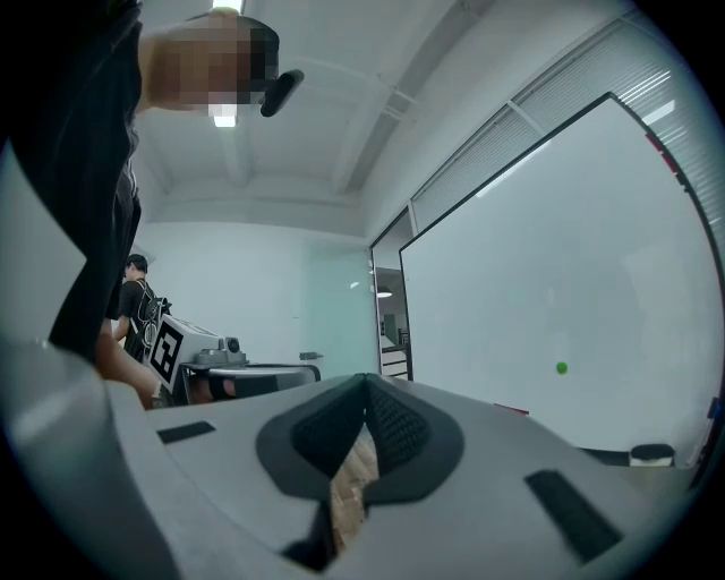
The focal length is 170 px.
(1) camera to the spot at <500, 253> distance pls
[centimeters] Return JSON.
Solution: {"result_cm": 47.5}
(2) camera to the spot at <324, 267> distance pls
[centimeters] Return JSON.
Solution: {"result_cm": 197.9}
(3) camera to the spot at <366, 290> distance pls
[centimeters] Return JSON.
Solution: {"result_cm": 210.4}
